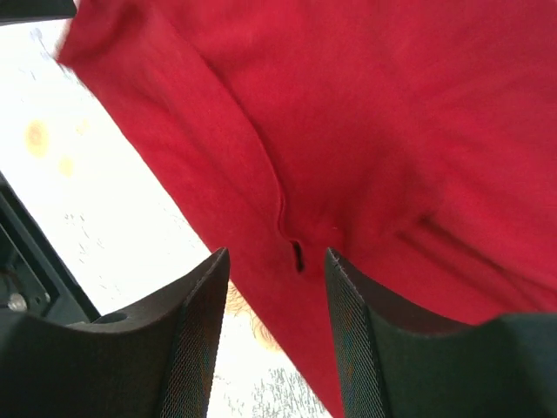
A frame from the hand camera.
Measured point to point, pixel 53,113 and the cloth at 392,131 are 271mm apart.
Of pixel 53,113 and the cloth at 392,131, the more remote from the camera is pixel 53,113.
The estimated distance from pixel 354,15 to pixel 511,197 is 125mm.
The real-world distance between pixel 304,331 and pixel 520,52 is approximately 189mm.
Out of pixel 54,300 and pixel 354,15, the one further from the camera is pixel 54,300.
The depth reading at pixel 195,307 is 90mm.
